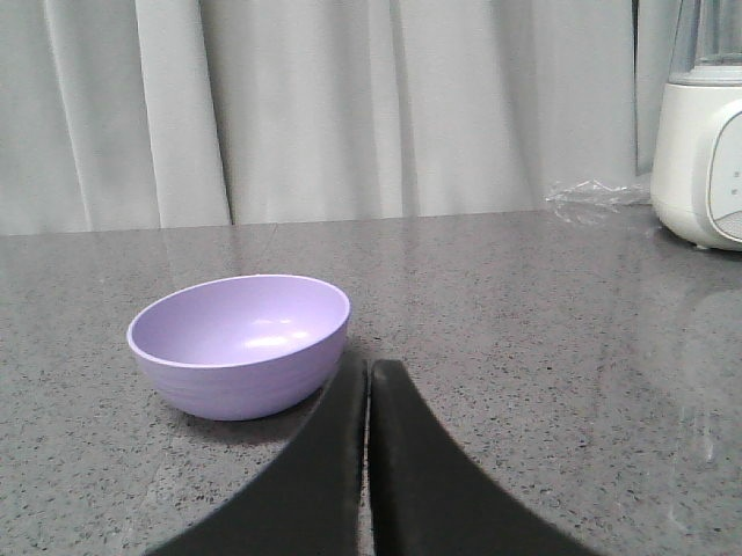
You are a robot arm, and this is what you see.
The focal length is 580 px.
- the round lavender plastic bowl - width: 12 cm
